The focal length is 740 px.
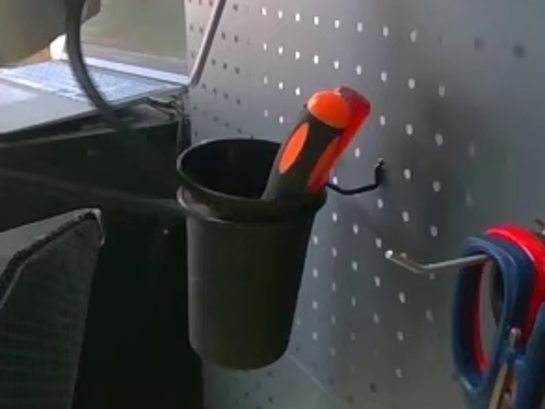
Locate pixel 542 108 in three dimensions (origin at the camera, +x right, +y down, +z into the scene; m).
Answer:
(0.109, -0.039, 0.294)

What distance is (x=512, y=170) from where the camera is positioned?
12.43 inches

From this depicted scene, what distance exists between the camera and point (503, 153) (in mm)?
320

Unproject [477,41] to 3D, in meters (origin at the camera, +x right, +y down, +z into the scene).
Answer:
(0.092, -0.073, 0.324)

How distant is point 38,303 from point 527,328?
0.254m

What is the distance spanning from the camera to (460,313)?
34.7 cm

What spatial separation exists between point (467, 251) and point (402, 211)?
0.278 feet

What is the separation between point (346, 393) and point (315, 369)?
47 millimetres

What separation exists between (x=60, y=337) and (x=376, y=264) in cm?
36.7

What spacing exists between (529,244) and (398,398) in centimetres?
17.9

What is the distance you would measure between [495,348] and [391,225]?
0.400 ft

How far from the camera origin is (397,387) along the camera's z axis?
44.7 cm

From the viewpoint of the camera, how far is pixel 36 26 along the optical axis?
0.268m

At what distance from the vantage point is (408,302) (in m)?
0.419

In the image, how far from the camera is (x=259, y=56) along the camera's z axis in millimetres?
552

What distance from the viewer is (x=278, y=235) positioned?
1.237 feet

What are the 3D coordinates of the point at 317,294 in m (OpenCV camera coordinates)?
(0.032, 0.065, 0.533)

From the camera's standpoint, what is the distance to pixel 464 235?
0.356 metres
